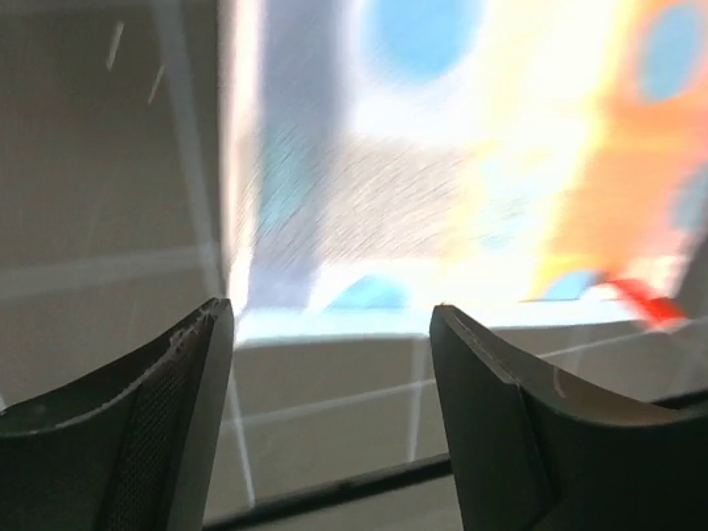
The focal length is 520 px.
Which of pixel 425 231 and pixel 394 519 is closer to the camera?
pixel 425 231

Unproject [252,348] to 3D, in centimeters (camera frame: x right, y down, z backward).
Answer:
(-5.0, 4.0, -25.6)

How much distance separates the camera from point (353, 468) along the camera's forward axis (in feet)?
1.081

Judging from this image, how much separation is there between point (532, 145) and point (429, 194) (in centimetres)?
5.1

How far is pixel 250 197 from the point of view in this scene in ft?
0.692

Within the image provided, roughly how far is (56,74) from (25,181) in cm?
4.2

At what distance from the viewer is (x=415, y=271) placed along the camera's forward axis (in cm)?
24.9

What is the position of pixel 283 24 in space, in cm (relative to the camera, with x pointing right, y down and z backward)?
(-2.5, -8.5, -18.0)

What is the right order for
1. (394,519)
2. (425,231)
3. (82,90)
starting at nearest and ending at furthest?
1. (82,90)
2. (425,231)
3. (394,519)

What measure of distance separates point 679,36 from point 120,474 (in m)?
0.262

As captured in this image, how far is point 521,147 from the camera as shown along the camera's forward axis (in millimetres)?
229

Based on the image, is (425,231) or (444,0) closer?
(444,0)

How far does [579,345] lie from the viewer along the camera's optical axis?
0.325 metres

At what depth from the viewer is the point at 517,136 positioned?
22.5 cm

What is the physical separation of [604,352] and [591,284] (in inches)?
2.76

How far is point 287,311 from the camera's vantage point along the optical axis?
0.244 m

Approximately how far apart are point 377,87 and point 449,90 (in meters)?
0.030

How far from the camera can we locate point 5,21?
0.159 m

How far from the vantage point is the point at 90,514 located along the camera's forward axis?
6.5 centimetres

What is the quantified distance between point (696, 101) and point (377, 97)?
6.22 inches

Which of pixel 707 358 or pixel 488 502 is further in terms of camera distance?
pixel 707 358

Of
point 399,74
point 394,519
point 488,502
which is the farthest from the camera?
point 394,519

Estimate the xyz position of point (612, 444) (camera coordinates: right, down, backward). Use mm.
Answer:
(26, 18, -54)
